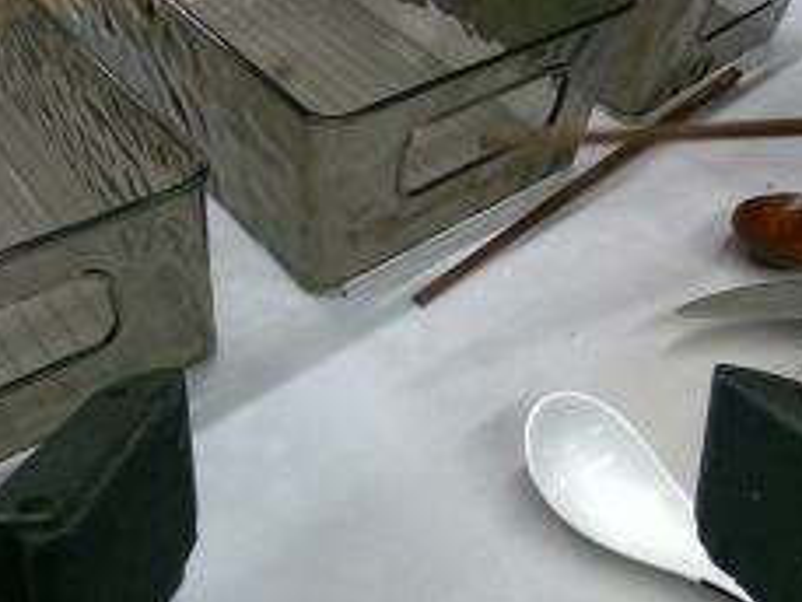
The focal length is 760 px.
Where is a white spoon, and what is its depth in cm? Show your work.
Position in the image: (611, 481)
Opposite edges: (533, 409), (707, 582)
Size in the image = sqrt((707 - 533)^2 + (582 - 409)^2) = 245 px
Real size: about 6.9 cm
Depth = focal length * real size / size in the image = 760 * 6.9 / 245 = 21.4 cm
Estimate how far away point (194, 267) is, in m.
0.223
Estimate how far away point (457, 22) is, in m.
0.365
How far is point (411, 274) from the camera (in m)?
0.294
